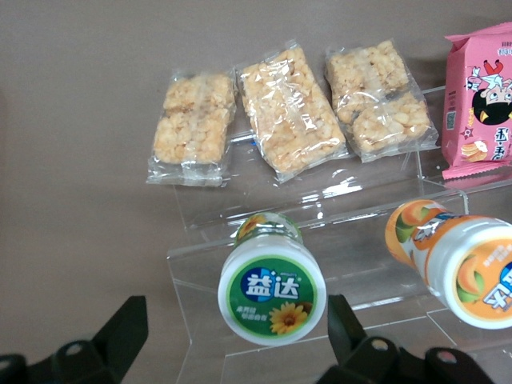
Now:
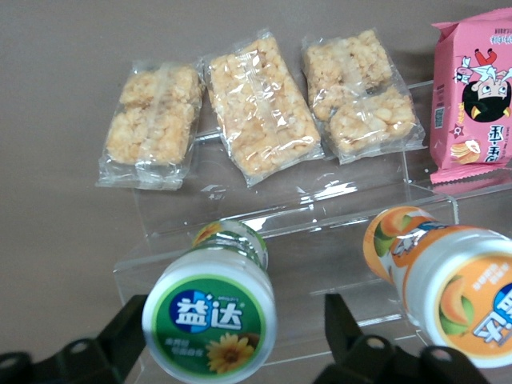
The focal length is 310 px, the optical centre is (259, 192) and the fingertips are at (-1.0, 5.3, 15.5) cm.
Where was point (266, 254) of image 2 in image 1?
[303, 242]
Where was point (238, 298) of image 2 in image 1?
[296, 273]
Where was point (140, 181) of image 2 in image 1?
[184, 178]
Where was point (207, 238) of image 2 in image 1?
[255, 228]
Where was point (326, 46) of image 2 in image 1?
[348, 55]
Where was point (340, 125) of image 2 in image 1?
[362, 127]
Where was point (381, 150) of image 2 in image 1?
[398, 150]
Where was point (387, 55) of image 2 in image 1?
[404, 64]
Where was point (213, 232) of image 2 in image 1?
[258, 222]
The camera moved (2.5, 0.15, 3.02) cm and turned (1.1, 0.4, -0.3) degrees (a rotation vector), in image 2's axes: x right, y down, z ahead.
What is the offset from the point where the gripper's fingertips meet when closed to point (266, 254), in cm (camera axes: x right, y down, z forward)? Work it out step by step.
Same point in image 1: (303, 242)
Lens distortion: small
Corrected for the turn = (303, 242) rotated by (-1.1, -0.4, 0.3) degrees = (301, 248)
Shift in x = 301 − 266 = 35 px
Pixels from centre = 301 − 259 = 42 px
Depth = (focal length × move right − pixels from centre × move ahead) / shift = (310 × 2.5 − 42 × 3.02) / 35 = (775 − 126.84) / 35 = 648.16 / 35 = 18.5 cm
Right of the camera = (x − centre x) × depth / focal length = (266 − 259) × 18.5 / 310 = 0.4 cm
Down from the camera = (y − centre y) × depth / focal length = (254 − 192) × 18.5 / 310 = 3.7 cm
From the fingertips = (right, down, depth) − fingertips = (0.4, 3.7, 18.5) − (-1.0, 5.3, 15.5) = (1.4, -1.6, 3.0) cm
Would closing now pinch that exact spot? no
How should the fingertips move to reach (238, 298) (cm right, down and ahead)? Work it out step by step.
Same point in image 1: (296, 273)
Lens distortion: small
Corrected for the turn = (296, 273) rotated by (-1.1, -0.4, 0.3) degrees = (294, 280)
Shift in x = 294 − 238 = 56 px
Pixels from centre = 294 − 259 = 35 px
Depth = (focal length × move right − pixels from centre × move ahead) / shift = (310 × 2.5 − 35 × 3.02) / 56 = (775 − 105.7) / 56 = 669.3 / 56 = 12.0 cm
Right of the camera = (x − centre x) × depth / focal length = (238 − 259) × 12.0 / 310 = -0.8 cm
Down from the camera = (y − centre y) × depth / focal length = (298 − 192) × 12.0 / 310 = 4.1 cm
From the fingertips = (right, down, depth) − fingertips = (-0.8, 4.1, 12.0) − (-1.0, 5.3, 15.5) = (0.2, -1.2, -3.5) cm
Would closing now pinch that exact spot? maybe
